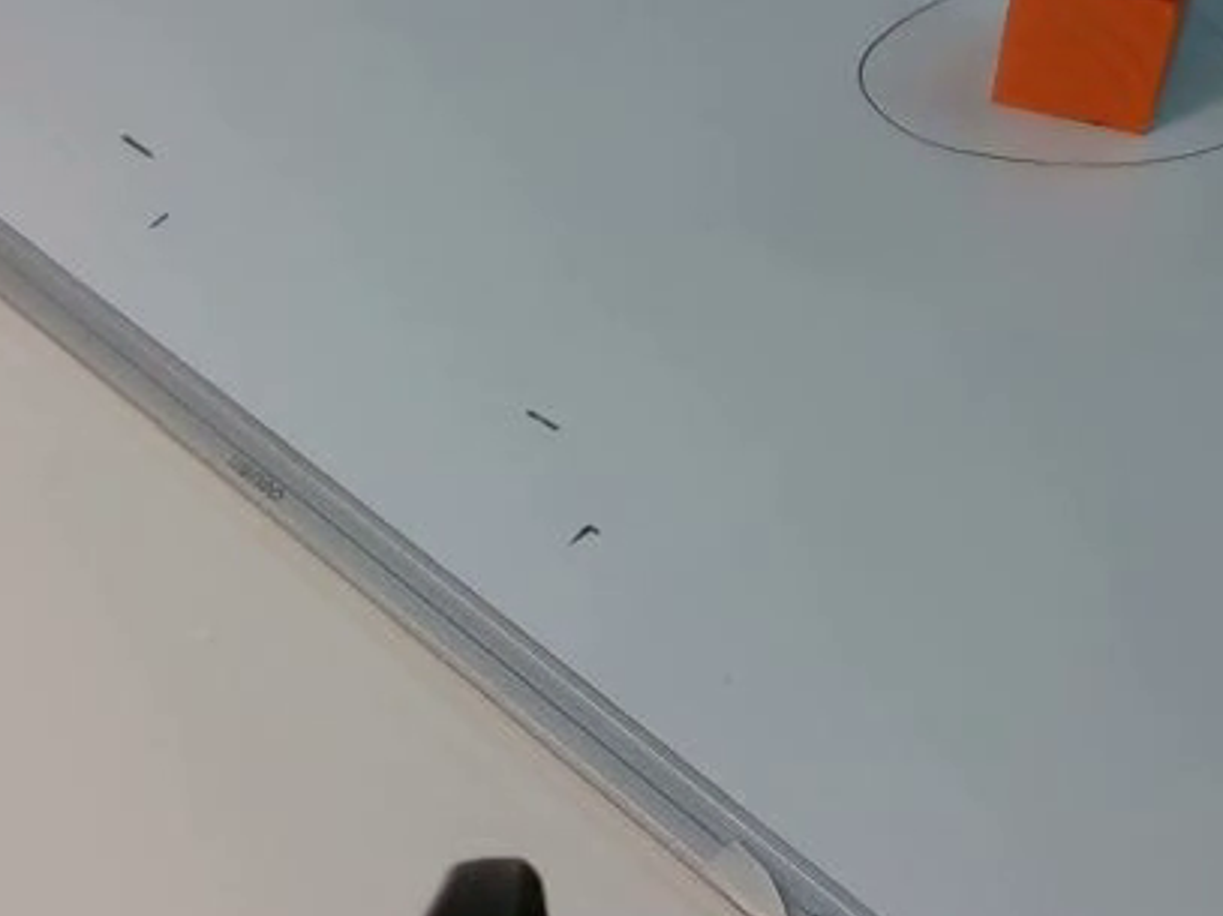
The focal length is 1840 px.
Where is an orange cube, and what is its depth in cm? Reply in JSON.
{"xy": [1089, 49], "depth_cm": 55.8}
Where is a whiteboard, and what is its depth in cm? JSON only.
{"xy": [1062, 554], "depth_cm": 47.7}
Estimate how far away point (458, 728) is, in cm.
45.9
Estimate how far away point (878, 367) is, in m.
0.521
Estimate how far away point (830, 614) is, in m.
0.469
